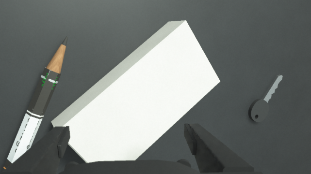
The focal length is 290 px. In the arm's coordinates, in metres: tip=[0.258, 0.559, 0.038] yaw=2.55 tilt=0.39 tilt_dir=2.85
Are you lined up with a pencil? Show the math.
Pencil: pixel (33, 114)
Spot straight below the gripper: (108, 115)
Gap right in the picture ≈ -0.043 m
Gap up in the picture ≈ 0.003 m
Picture right, in the arm's axes = (cos(yaw), sin(yaw)) = (cos(2.55), sin(2.55)) = (-0.830, 0.558)
Picture up, in the arm's axes = (-sin(yaw), cos(yaw)) = (-0.558, -0.830)
Move = gap right × picture right + gap up × picture up = -0.043 × (-0.830, 0.558) + 0.003 × (-0.558, -0.830) = (0.034, -0.026) m
Goal = tip + move = (0.258, 0.559) + (0.034, -0.026) = (0.292, 0.533) m
Distance to move = √(0.034² + (-0.026)²) = 0.043 m
Lined up (within 0.02 m)? 0.043 ≥ 0.02, so no
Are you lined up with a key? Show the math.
Key: pixel (262, 104)
Spot straight below the gripper: (108, 115)
Gap right in the picture ≈ 0.150 m
Gap up in the picture ≈ -0.014 m, after correcting for the viewing angle (in raw pixels, the point is above the landing spot)
Picture right, in the arm's axes = (cos(yaw), sin(yaw)) = (cos(2.55), sin(2.55)) = (-0.830, 0.558)
Picture up, in the arm's axes = (-sin(yaw), cos(yaw)) = (-0.558, -0.830)
Move = gap right × picture right + gap up × picture up = 0.150 × (-0.830, 0.558) + (-0.014) × (-0.558, -0.830) = (-0.117, 0.095) m
Goal = tip + move = (0.258, 0.559) + (-0.117, 0.095) = (0.141, 0.654) m
Distance to move = √((-0.117)² + 0.095²) = 0.151 m
Lined up (within 0.02 m)? 0.151 ≥ 0.02, so no
